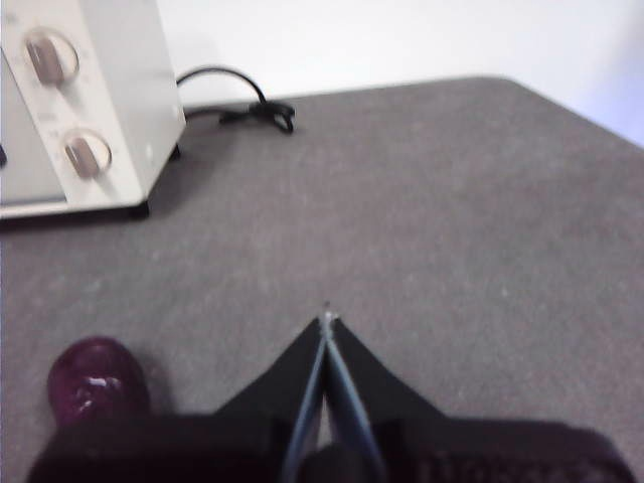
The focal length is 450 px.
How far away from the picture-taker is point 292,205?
44.2cm

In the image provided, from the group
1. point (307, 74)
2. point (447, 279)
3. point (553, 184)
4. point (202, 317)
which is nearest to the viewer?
point (202, 317)

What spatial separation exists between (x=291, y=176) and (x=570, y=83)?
58.0 centimetres

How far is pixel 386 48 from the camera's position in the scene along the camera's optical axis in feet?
2.41

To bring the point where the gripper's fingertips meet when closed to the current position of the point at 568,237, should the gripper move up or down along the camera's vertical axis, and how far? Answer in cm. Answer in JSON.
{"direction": "up", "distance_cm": 2.8}

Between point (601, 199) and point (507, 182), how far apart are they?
82 mm

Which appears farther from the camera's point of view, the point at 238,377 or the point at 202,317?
the point at 202,317

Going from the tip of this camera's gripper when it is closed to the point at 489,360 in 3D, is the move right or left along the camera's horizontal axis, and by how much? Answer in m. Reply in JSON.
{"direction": "right", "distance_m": 0.095}

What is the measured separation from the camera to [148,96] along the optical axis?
0.44 meters

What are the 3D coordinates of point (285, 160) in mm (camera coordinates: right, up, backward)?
(-53, 94, -535)

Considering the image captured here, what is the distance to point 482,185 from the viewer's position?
0.45 meters

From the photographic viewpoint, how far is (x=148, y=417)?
5.8 cm

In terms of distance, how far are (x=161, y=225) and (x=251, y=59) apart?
413 millimetres

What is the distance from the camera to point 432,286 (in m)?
0.33

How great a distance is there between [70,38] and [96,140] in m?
0.08

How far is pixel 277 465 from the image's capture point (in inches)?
2.47

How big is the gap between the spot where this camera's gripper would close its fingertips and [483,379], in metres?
0.16

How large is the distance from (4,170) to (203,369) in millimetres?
254

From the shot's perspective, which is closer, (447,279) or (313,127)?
(447,279)

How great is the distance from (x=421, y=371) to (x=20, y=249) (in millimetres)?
358

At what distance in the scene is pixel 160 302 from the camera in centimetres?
33.0

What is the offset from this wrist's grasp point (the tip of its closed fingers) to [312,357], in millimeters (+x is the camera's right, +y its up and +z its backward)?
(-4, -1, 32)

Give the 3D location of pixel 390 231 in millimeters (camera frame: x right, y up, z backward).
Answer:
(53, 7, -391)

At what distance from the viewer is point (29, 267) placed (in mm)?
375

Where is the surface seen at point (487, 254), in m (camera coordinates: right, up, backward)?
(0.124, -0.011, -0.358)

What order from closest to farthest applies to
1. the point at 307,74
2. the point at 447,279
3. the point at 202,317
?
the point at 202,317, the point at 447,279, the point at 307,74

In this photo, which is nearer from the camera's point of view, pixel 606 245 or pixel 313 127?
pixel 606 245
